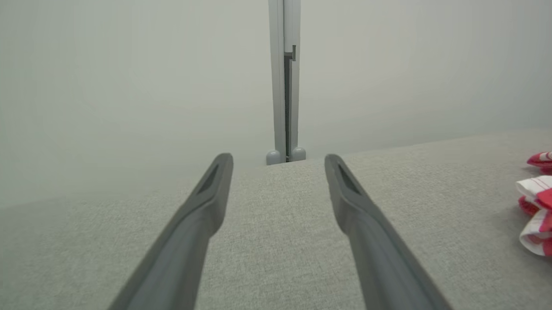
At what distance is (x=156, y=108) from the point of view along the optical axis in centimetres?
54.0

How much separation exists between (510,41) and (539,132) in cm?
33.8

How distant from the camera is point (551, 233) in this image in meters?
0.170

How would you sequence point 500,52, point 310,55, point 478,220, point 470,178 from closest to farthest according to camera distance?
point 478,220 < point 470,178 < point 310,55 < point 500,52

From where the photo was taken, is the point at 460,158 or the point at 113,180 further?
the point at 113,180

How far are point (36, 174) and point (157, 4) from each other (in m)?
0.485

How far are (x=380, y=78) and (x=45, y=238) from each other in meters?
0.673

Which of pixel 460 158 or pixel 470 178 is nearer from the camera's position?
pixel 470 178

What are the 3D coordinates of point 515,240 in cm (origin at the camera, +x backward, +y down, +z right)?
(-19.7, 7.6, 21.0)

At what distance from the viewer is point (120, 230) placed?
0.829 ft

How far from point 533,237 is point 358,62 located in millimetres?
486

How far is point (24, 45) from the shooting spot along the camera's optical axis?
43.8cm

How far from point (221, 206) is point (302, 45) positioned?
52.6 centimetres

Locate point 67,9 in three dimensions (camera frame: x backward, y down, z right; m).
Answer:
(-0.425, -0.267, -0.384)

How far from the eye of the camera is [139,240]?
236 mm

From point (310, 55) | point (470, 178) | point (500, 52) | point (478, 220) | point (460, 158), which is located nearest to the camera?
point (478, 220)

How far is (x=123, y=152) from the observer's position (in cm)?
57.4

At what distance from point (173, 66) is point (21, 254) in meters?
0.393

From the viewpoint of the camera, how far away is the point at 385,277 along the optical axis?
0.192ft

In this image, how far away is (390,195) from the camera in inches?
10.45

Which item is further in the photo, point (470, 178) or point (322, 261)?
point (470, 178)

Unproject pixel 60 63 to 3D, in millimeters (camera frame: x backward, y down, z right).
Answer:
(-464, -180, -424)

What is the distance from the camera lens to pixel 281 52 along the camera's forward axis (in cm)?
53.2
